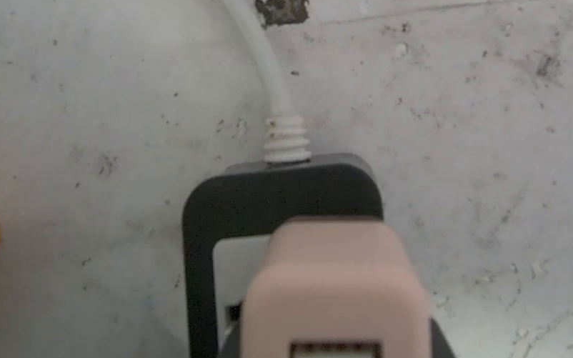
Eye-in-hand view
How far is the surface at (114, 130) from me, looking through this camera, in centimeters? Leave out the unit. 15.6
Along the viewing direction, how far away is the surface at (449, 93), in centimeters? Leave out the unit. 14.3
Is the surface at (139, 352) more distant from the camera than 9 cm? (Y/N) Y
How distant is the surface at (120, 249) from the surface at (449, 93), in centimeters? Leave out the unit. 10.9
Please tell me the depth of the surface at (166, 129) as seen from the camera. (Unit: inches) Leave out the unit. 6.1
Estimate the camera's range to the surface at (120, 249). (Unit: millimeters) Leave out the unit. 159
